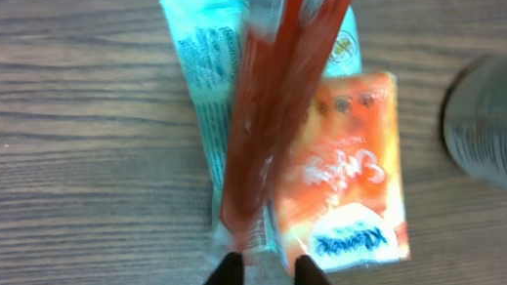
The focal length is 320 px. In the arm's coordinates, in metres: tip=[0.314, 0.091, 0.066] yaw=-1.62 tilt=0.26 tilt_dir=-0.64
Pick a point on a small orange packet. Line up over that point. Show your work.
Small orange packet: at (338, 204)
Going straight down, the gripper lands at: (251, 191)
Gap right in the picture ≈ 0.031 m
Gap up in the picture ≈ 0.010 m (as if seen from straight overhead; perspective puts the point's pixel below the landing spot)
Picture right, in the arm's axes = (cos(yaw), sin(yaw)) = (cos(-1.62), sin(-1.62)) = (-0.049, -0.999)
Picture up, in the arm's axes = (-sin(yaw), cos(yaw)) = (0.999, -0.049)
Move = gap right × picture right + gap up × picture up = 0.031 × (-0.049, -0.999) + 0.010 × (0.999, -0.049) = (0.008, -0.031) m
Target = tip + move = (0.314, 0.091) + (0.008, -0.031) = (0.322, 0.060) m
Distance to move = √(0.008² + (-0.031)²) = 0.032 m
Lined up before moving (within 0.02 m)? 0.032 ≥ 0.02, so no
